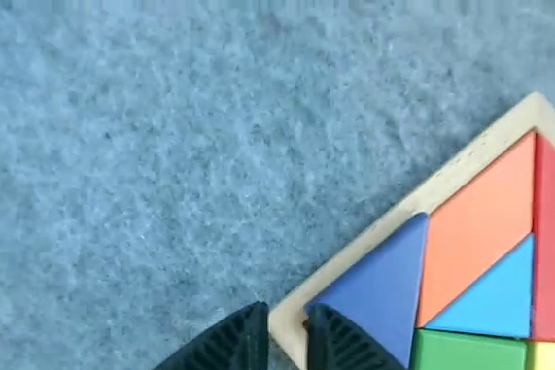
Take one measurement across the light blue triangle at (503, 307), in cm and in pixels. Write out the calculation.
Real span ≈ 2.2 cm
Opposite edges: (478, 279), (527, 335)
Span in the image = √((527 - 478)² + (335 - 279)²) = 74 px
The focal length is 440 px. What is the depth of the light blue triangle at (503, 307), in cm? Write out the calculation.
Distance from the camera = focal length × real span / span in the image = 440 × 2.2 / 74 = 13.1 cm
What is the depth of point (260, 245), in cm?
14.5
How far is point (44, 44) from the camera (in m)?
0.145
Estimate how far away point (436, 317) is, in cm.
13.2
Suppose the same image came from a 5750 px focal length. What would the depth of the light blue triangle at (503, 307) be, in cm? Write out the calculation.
Distance from the camera = focal length × real span / span in the image = 5750 × 2.2 / 74 = 170.9 cm
